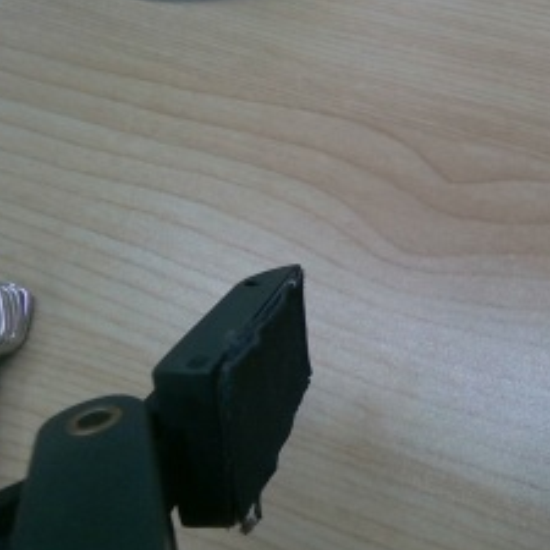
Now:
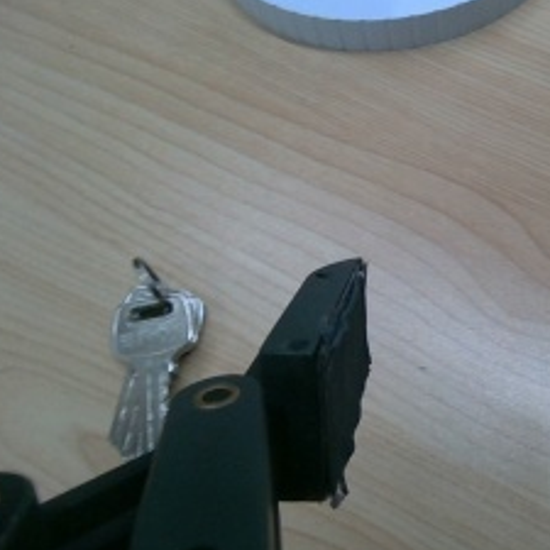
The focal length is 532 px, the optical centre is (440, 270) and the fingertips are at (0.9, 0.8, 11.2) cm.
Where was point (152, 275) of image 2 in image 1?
out of view
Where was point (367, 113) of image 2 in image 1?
[231, 59]
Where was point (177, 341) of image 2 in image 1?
out of view
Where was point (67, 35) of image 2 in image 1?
out of view
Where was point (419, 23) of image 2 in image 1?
out of view
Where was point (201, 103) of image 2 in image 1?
[38, 75]
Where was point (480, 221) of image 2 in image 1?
[365, 153]
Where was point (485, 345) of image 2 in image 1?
[381, 292]
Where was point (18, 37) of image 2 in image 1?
out of view
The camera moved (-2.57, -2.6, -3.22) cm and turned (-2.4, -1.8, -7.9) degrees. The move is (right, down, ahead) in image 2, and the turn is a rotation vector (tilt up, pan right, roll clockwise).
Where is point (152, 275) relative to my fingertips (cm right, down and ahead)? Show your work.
In image 1: out of view, so can't triangulate
Depth by eye ≈ 17.9 cm
Right of the camera = (x - centre x) · depth / focal length = (152 - 440) · 17.9 / 532 = -9.7 cm
Down from the camera = (y - centre y) · depth / focal length = (275 - 270) · 17.9 / 532 = 0.2 cm
From the fingertips = (right, down, depth) - fingertips = (-9.7, 0.2, 17.9) - (0.9, 0.8, 11.2) = (-10.6, -0.6, 6.7) cm
If I closed now, would that point be between the fingertips? no
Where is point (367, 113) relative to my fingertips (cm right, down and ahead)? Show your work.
In image 1: (231, 59)
Lens distortion: small
With the camera's turn undone = (231, 59) rotated by (2.4, 1.8, 7.9) degrees = (279, 9)
Shift in y = 9 - 113 = -104 px
Pixels from centre = 9 - 270 = -261 px
Depth = (focal length · move down - pixels from centre · move ahead) / shift = (532 · (-2.6) - (-261) · (-3.22)) / (-104) = (-1383.2 - 840.42) / (-104) = -2223.62 / (-104) = 21.4 cm
Right of the camera = (x - centre x) · depth / focal length = (367 - 440) · 21.4 / 532 = -2.9 cm
Down from the camera = (y - centre y) · depth / focal length = (113 - 270) · 21.4 / 532 = -6.3 cm
From the fingertips = (right, down, depth) - fingertips = (-2.9, -6.3, 21.4) - (0.9, 0.8, 11.2) = (-3.8, -7.1, 10.2) cm
If I closed now, would that point be between the fingertips? no
